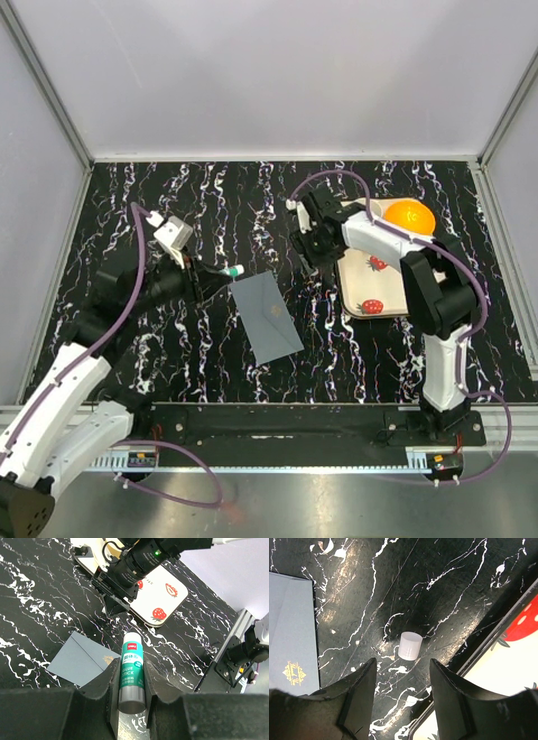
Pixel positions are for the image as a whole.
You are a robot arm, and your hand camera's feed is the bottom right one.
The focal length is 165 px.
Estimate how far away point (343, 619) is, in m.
0.161
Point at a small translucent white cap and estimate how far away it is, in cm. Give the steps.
Pixel: (410, 645)
Edges: (407, 660), (412, 632)
Size in the image = sqrt((412 - 407)^2 + (660 - 632)^2) = 28 px
Physical size ≈ 2.7 cm
Depth = focal length * physical size / size in the image = 165 * 2.7 / 28 = 15.9 cm
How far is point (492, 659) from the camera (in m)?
0.164
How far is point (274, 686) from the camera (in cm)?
20.5
